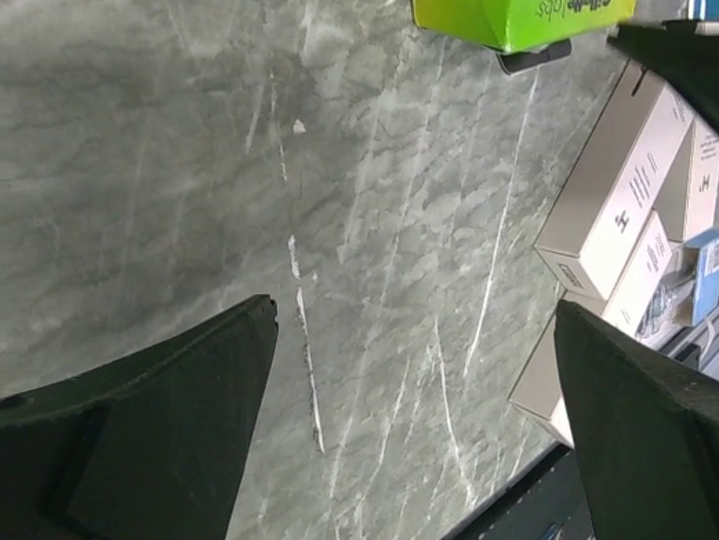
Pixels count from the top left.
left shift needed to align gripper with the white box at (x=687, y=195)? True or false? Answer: False.
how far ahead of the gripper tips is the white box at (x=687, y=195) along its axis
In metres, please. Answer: Still 0.22 m.
